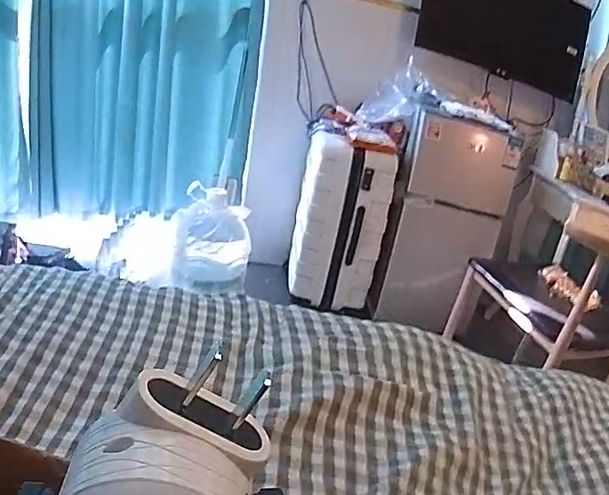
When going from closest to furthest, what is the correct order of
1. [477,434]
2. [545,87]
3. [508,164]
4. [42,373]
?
1. [42,373]
2. [477,434]
3. [508,164]
4. [545,87]

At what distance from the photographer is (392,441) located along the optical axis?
1.466 ft

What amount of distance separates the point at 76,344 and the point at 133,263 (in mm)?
1283

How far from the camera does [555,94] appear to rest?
6.882 feet

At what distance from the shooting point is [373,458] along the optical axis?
42.3cm

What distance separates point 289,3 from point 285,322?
1.758 metres

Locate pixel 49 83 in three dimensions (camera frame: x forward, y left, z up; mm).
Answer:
(2033, 996, 722)

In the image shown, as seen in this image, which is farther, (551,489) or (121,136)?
(121,136)

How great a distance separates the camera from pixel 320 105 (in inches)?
84.26

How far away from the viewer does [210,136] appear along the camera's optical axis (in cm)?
226.1

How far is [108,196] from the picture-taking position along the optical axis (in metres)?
2.291

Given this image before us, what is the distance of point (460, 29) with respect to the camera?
197.9 cm

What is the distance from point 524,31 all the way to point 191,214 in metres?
1.525

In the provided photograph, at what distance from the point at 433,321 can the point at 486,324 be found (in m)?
0.211

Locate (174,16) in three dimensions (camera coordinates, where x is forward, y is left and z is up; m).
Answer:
(2.037, 0.457, 0.944)

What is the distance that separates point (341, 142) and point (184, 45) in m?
0.818

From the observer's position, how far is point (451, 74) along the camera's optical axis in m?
2.067

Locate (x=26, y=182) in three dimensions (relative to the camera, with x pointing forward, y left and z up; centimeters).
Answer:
(211.2, 115.1, 31.6)

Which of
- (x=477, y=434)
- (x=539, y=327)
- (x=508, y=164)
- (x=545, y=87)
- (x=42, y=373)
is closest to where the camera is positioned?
(x=42, y=373)

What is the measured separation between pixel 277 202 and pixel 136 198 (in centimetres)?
61.6

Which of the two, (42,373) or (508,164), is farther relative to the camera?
(508,164)

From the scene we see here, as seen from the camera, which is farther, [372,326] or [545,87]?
[545,87]

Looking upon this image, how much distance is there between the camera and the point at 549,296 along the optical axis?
155.1cm
